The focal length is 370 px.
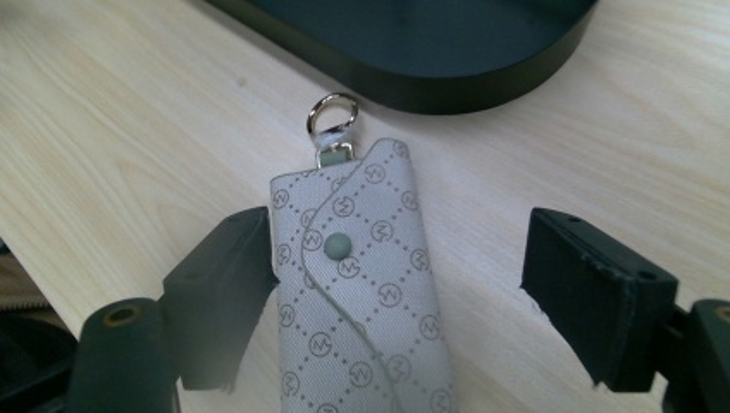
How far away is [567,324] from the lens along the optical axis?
0.274 feet

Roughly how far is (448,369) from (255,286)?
3.15 inches

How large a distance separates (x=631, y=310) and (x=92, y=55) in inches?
12.22

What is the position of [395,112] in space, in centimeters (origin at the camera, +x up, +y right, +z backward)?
(4.8, 1.6, -18.9)

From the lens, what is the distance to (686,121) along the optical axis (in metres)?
0.162

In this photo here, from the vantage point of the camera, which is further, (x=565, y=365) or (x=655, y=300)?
(x=565, y=365)

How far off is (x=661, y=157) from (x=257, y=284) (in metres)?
0.173

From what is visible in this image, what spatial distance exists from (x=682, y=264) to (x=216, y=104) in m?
0.233

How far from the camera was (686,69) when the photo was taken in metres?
0.169

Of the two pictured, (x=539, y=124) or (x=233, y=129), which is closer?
(x=539, y=124)

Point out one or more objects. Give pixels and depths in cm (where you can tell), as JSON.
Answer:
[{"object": "grey patterned key pouch", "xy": [362, 284], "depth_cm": 13.6}, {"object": "metal ring", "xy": [333, 114]}]

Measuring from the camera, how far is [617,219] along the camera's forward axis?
6.06 inches

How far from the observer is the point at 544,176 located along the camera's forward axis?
0.165 meters

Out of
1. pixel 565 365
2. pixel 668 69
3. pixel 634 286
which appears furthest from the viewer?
pixel 668 69

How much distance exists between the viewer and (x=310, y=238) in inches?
5.69

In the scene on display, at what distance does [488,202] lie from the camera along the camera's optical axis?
0.166m

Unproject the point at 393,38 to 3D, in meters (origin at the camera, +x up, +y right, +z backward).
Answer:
(0.091, 0.016, -0.201)

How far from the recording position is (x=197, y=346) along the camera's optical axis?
2.68 inches
